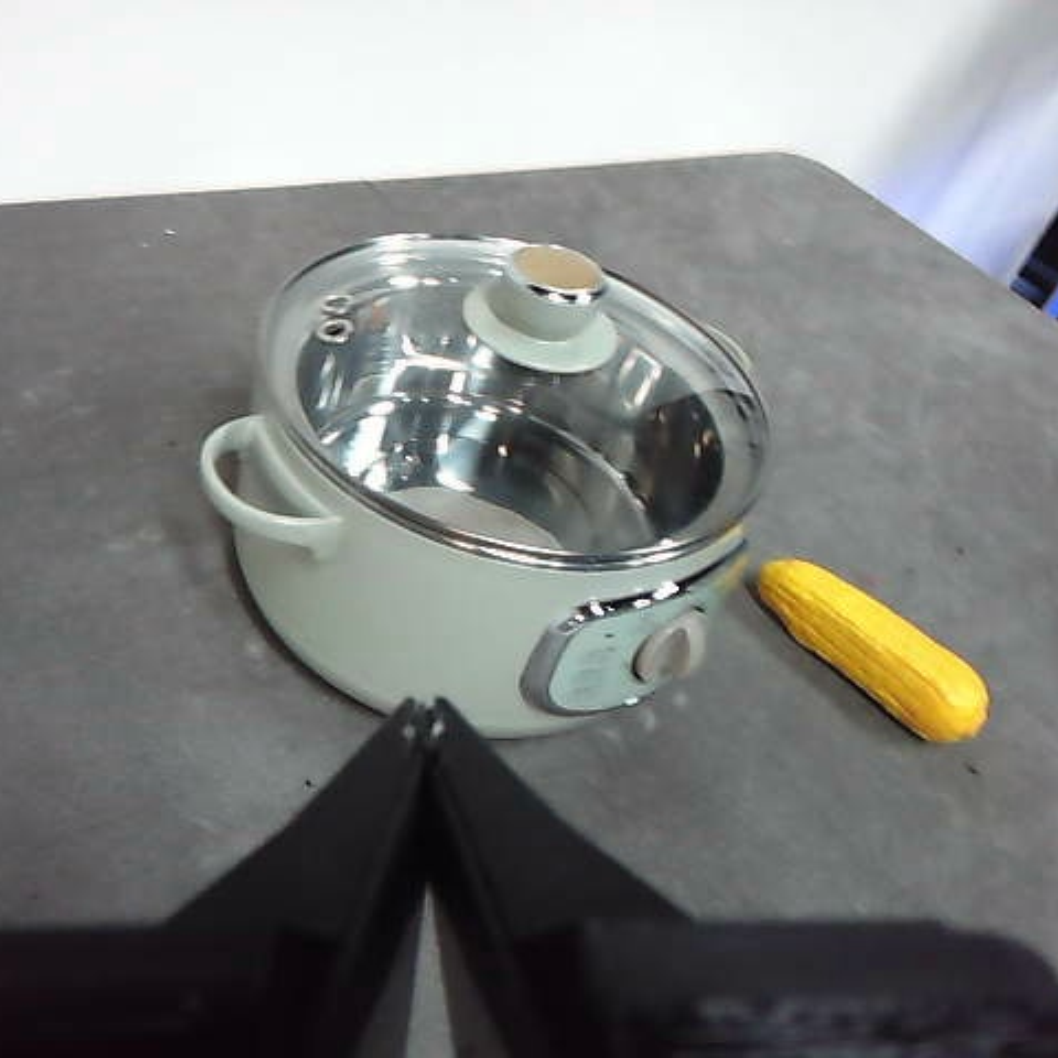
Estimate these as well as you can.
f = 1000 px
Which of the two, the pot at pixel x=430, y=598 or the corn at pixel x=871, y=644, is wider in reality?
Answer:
pot
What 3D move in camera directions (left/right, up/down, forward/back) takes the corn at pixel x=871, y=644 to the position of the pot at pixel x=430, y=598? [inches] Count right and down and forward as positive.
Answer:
(-9.2, -1.3, -5.2)
